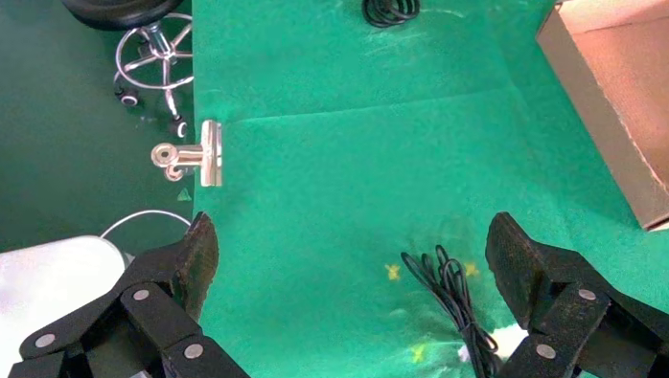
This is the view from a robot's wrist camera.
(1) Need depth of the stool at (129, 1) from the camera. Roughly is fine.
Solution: About 95 centimeters.
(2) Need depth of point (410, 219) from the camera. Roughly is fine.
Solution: About 38 centimeters.
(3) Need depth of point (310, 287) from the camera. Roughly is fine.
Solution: About 36 centimeters.
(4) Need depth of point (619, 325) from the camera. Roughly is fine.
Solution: About 10 centimeters.
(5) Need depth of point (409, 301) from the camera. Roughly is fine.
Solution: About 35 centimeters.
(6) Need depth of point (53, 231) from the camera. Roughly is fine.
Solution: About 123 centimeters.
